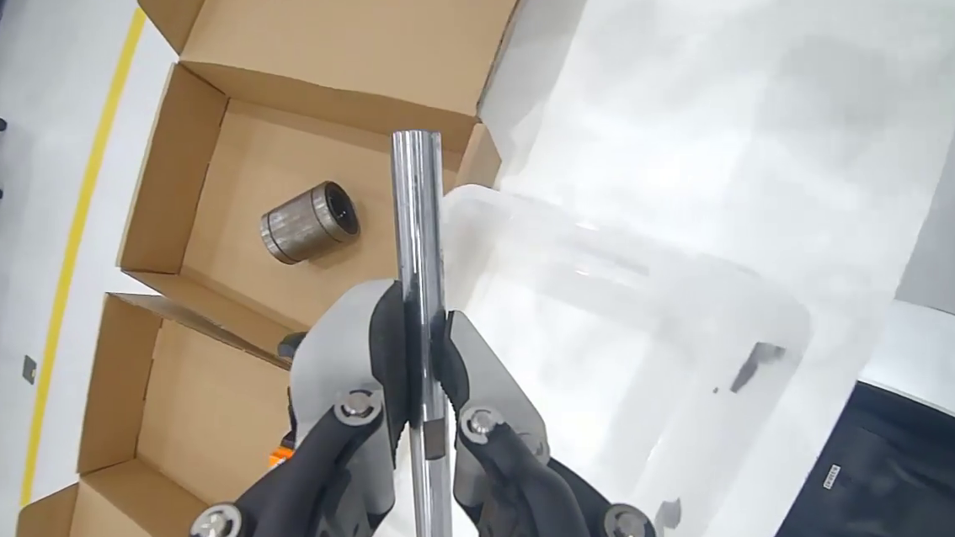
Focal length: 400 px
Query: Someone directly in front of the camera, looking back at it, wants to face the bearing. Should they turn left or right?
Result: Right
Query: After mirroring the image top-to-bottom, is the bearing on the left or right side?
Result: Left
